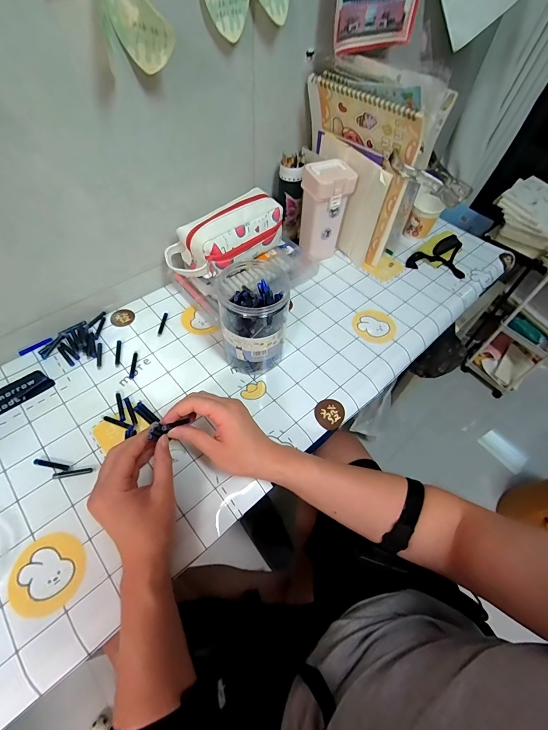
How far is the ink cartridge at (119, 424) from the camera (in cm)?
46.4
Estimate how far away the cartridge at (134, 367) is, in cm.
52.1
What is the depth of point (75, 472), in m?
0.416
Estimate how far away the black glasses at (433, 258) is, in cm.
69.8
